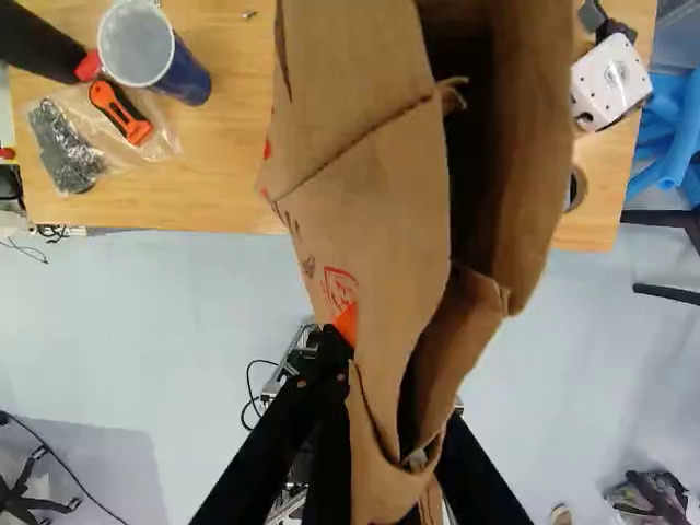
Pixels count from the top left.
[INFO] the point at (242, 435) distance from viewpoint: 142 cm
[INFO] the point at (611, 377) z distance from camera: 132 cm
[INFO] the point at (88, 95) distance from lens: 42 cm
[INFO] viewer distance to the point at (257, 267): 121 cm
[INFO] camera depth of the point at (98, 294): 126 cm
